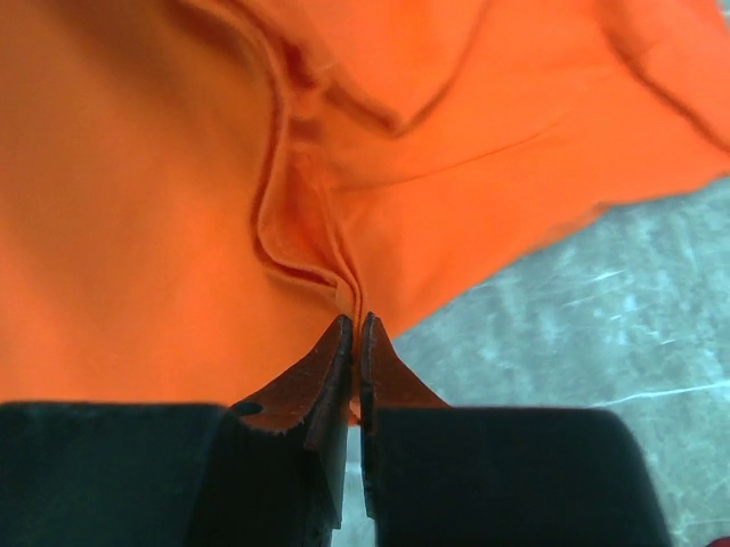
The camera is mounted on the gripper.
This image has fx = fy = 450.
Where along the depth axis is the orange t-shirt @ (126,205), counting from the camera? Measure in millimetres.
around 177 millimetres
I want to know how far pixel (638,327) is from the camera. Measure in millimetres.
around 245 millimetres
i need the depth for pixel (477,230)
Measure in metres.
around 0.194 metres
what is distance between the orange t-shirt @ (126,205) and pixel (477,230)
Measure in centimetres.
around 14.4 centimetres
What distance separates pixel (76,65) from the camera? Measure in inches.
around 6.5 inches
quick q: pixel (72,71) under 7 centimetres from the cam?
no
